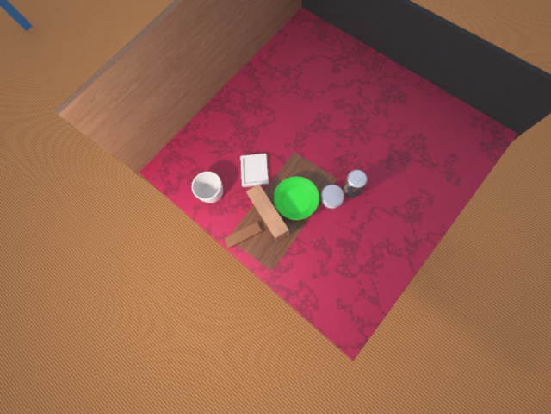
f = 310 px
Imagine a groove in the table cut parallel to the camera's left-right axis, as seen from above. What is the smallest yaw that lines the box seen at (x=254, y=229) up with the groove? 27°
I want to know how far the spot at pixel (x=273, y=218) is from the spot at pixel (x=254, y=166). 25 centimetres
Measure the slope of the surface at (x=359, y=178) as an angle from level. 0°
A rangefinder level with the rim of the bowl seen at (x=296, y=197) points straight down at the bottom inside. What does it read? 4 centimetres
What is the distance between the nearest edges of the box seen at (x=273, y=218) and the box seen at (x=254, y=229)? 2 centimetres
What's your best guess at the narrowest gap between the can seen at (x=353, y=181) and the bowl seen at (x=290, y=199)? 10 centimetres
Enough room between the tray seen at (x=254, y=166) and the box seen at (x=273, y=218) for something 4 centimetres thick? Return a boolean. False
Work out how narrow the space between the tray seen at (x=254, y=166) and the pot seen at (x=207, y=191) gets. 7 centimetres
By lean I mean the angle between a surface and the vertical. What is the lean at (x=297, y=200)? 90°
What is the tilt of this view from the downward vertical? 17°
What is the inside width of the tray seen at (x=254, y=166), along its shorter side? 9 centimetres
